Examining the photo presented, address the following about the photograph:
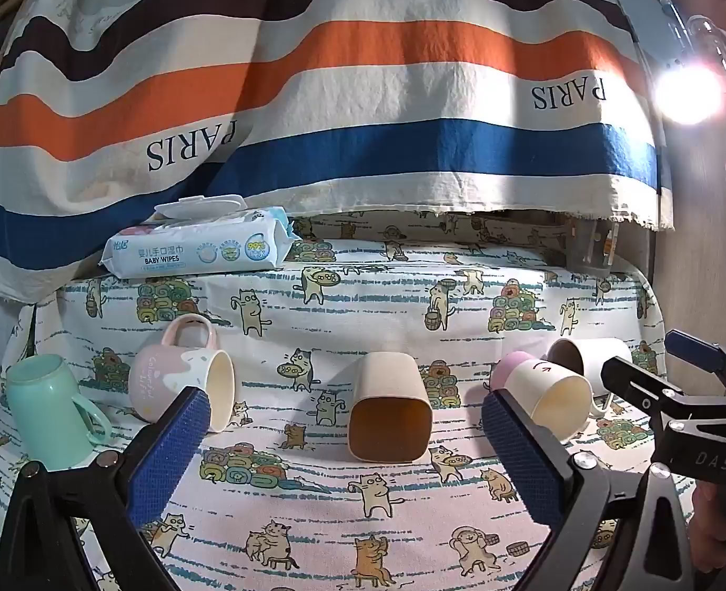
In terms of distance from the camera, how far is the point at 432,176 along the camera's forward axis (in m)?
0.344

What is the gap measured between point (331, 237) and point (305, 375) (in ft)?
0.682

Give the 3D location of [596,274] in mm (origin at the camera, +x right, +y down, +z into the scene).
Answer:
(331, -29, 368)

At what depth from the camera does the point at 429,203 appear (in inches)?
13.90

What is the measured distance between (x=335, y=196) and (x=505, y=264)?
24.5cm

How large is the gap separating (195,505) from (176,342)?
0.593 feet

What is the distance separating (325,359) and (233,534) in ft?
0.679

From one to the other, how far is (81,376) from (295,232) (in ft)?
1.239

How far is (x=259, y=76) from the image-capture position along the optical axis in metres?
0.323

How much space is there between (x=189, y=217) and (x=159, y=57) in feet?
0.618

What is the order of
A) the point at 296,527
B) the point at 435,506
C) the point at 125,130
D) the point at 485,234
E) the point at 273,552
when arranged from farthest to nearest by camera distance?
the point at 485,234 > the point at 125,130 > the point at 435,506 > the point at 296,527 > the point at 273,552

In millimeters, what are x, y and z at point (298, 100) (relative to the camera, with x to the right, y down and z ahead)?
(-70, -218, 309)

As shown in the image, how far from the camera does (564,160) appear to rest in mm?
342

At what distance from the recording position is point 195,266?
0.949 ft

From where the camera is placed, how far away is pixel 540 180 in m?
0.369

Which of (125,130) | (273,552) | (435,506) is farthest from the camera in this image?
(125,130)

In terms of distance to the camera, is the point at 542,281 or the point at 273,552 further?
the point at 542,281

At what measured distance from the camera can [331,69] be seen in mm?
301

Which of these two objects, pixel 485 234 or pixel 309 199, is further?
pixel 485 234

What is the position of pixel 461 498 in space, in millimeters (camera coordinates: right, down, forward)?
(79, 157, 208)

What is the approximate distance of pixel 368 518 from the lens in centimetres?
19.0

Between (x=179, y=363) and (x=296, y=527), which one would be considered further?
(x=179, y=363)

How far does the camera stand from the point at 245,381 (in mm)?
335
